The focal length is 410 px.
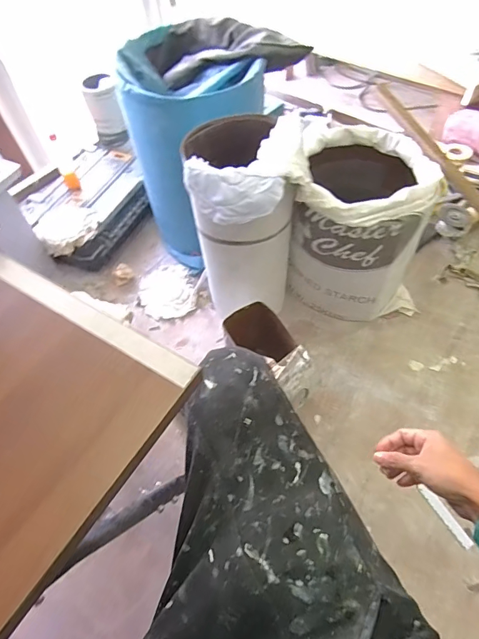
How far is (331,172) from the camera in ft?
3.919

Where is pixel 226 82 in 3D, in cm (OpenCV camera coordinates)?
(-2.9, -53.9, 92.8)

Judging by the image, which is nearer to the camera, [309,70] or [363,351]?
[363,351]

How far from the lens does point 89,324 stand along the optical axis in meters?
0.423

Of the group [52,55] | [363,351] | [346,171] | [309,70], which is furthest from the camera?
[309,70]

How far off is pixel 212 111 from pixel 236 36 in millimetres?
194

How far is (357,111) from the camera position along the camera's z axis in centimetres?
214.5

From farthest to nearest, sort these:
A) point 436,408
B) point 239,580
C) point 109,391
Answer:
point 436,408
point 239,580
point 109,391

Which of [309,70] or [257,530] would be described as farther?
[309,70]

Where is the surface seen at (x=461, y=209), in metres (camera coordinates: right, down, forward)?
(0.617, -0.307, 1.131)

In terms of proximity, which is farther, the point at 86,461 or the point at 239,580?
the point at 239,580

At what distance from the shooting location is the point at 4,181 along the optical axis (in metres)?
0.960

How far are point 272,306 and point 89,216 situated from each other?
1.927ft

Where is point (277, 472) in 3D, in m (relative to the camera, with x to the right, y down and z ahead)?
(0.042, 0.169, 0.447)

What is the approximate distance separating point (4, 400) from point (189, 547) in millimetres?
258

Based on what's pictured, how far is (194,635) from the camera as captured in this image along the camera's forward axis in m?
0.423

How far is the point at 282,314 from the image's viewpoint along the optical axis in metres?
1.099

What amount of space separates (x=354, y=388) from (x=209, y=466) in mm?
632

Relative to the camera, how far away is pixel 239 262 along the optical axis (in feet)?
3.050

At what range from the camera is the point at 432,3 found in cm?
190.1

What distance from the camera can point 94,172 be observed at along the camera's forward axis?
4.229 ft

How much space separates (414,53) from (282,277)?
1.699 m

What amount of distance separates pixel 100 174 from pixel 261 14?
143.5 cm
